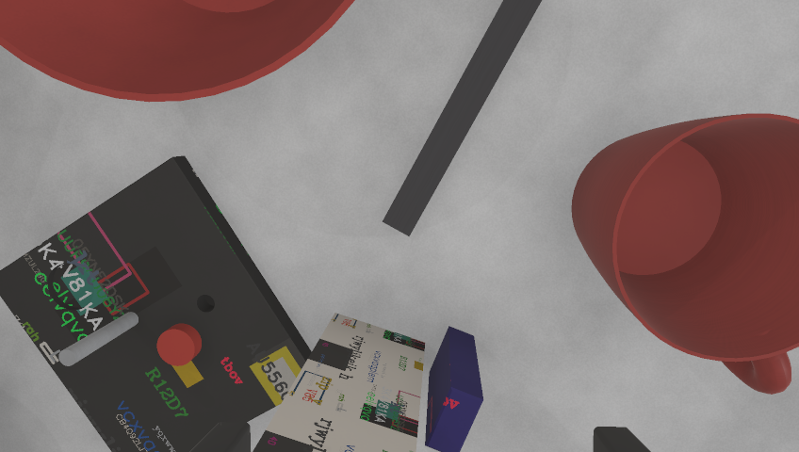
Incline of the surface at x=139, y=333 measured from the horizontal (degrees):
0
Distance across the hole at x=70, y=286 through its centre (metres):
0.022
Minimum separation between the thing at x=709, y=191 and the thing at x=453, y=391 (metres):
0.056
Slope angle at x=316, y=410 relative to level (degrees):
90
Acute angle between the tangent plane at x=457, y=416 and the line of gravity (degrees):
90
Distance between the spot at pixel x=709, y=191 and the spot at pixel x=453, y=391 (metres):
0.134
